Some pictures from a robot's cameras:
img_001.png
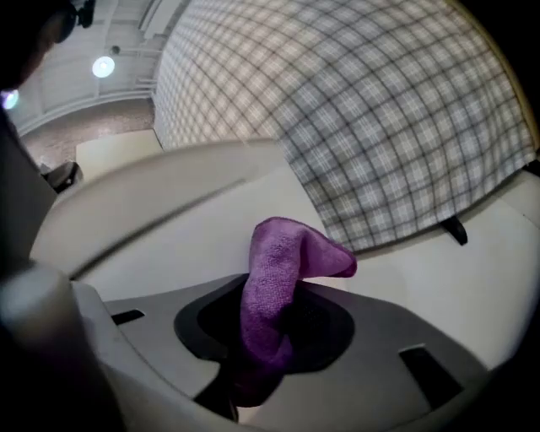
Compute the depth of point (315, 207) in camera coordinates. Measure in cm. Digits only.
40.9
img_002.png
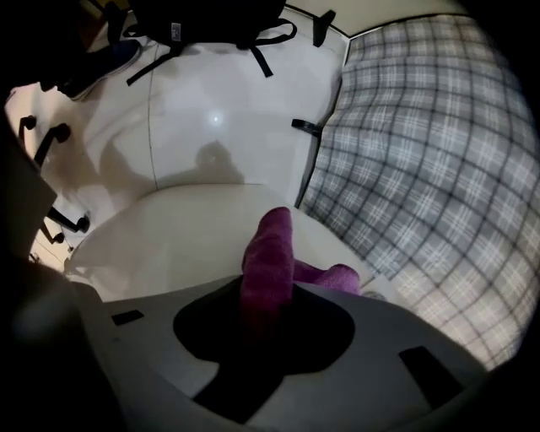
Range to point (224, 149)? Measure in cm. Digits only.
35.5
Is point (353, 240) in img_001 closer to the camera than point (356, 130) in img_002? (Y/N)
N
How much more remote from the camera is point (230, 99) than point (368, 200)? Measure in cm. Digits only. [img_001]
5.2
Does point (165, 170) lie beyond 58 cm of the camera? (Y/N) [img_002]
N
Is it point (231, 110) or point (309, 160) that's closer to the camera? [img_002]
point (231, 110)
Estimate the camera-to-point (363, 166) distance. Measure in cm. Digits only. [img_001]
28.9
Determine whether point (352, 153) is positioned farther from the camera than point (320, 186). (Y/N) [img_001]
N
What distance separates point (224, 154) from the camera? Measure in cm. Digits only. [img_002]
36.3
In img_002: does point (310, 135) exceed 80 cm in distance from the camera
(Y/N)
N
